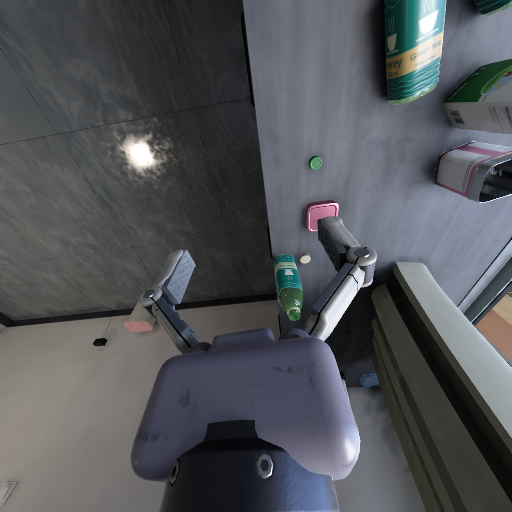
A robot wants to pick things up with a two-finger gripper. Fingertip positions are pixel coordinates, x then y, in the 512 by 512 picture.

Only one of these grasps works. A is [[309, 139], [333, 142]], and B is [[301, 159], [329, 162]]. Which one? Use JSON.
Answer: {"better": "B", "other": "misses"}

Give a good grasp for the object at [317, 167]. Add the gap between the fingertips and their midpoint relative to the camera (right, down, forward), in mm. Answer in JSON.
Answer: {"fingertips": [[307, 172], [324, 152]], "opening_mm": 50, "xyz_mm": [129, -203, 419]}

